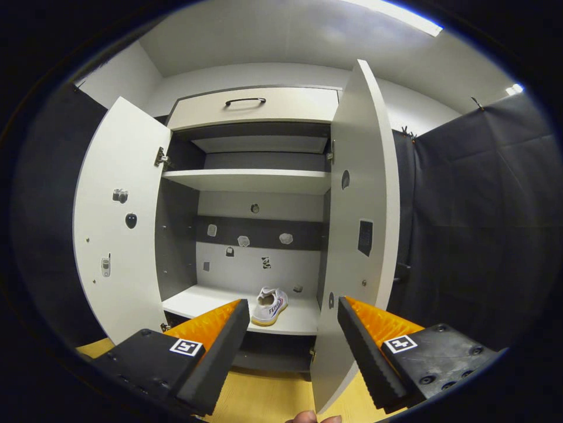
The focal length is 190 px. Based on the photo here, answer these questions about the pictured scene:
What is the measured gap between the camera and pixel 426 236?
31.77 inches

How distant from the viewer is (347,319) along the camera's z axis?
0.107 metres

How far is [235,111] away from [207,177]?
0.225 meters

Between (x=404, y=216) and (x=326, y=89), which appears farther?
(x=404, y=216)

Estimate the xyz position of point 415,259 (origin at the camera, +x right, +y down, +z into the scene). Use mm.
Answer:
(766, 312, 846)

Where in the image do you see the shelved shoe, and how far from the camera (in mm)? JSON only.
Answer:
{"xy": [269, 305], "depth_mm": 451}

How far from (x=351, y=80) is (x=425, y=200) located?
3.202ft

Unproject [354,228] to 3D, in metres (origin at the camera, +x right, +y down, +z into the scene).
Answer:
(0.099, 0.026, 0.240)

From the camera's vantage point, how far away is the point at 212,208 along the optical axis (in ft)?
2.413

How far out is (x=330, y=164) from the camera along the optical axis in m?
0.453

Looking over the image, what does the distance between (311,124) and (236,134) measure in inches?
9.30

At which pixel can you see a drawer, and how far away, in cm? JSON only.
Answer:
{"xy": [254, 108], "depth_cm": 44.2}

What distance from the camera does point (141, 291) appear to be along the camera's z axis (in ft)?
1.155

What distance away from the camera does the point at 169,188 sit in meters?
0.521

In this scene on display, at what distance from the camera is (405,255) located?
90.2 cm

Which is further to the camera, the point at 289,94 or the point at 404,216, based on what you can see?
the point at 404,216

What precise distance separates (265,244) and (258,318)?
1.103 ft

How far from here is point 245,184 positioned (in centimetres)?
59.0

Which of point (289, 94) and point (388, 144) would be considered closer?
point (388, 144)
